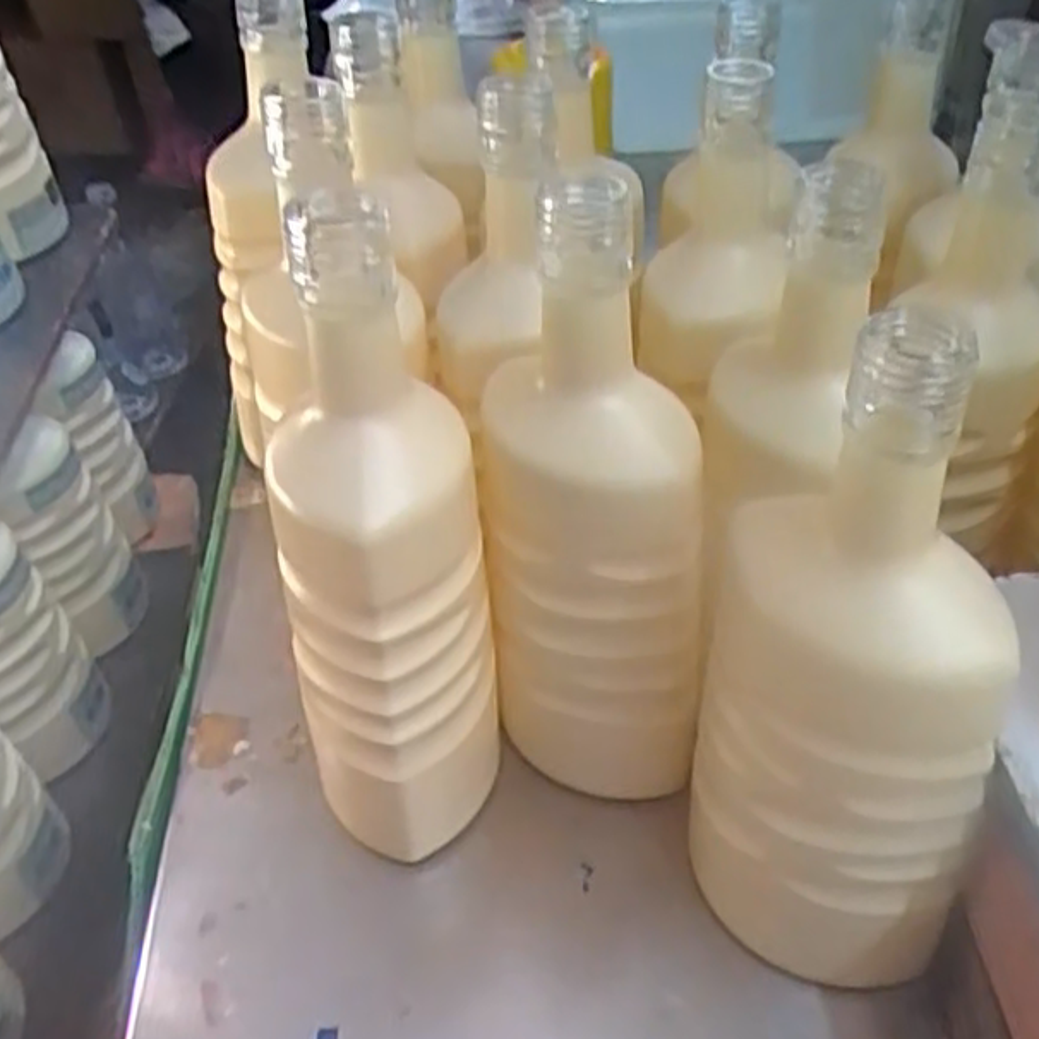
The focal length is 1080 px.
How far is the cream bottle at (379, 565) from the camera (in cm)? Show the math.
Edges: (327, 189), (422, 860)
Physical size ≈ 24.2 cm
Apparent size = sqrt((422 - 327)^2 + (860 - 189)^2) = 678 px
Depth = focal length * physical size / apparent size = 1080 * 24.2 / 678 = 38.5 cm
